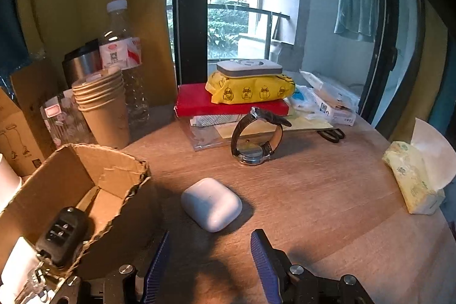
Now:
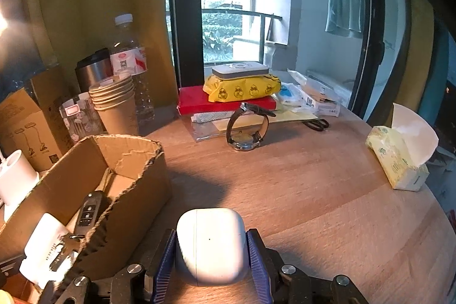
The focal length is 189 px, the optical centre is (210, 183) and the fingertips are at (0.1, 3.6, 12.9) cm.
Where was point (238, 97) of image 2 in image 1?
[246, 99]
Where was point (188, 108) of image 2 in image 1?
[188, 110]
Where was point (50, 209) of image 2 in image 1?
[26, 229]
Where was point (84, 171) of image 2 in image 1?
[63, 185]
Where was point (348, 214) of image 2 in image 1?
[365, 247]
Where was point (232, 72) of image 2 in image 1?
[241, 69]
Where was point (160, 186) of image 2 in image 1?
[148, 216]
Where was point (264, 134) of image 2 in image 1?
[276, 146]
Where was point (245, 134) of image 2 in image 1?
[252, 144]
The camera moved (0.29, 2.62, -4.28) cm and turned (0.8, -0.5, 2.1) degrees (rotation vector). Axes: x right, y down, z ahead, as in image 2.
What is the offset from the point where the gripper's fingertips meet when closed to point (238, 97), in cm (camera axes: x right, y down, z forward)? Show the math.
In image 1: (246, 99)
Lens distortion: small
Corrected for the turn = (246, 99) rotated by (-0.8, 0.5, -2.1) degrees = (244, 101)
Shift in x = 244 - 238 = 6 px, too small to triangulate
Depth by eye ≈ 30.6 cm
Right of the camera ≈ 4.9 cm
Down from the camera ≈ -15.1 cm
Offset = (right, down, depth) - fingertips = (4.9, -15.1, 30.6) - (0.1, 3.6, 12.9) = (4.8, -18.7, 17.7) cm
Would closing now pinch that exact spot? no
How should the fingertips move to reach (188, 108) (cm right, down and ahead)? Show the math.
In image 1: (188, 110)
Lens distortion: small
Corrected for the turn = (188, 110) rotated by (-0.8, 0.5, -2.1) degrees = (187, 114)
Shift in y = 114 - 108 = 6 px, too small to triangulate
Depth by eye ≈ 31.1 cm
Right of the camera ≈ -3.8 cm
Down from the camera ≈ -13.1 cm
Offset = (right, down, depth) - fingertips = (-3.8, -13.1, 31.1) - (0.1, 3.6, 12.9) = (-3.9, -16.7, 18.2) cm
Would closing now pinch that exact spot? no
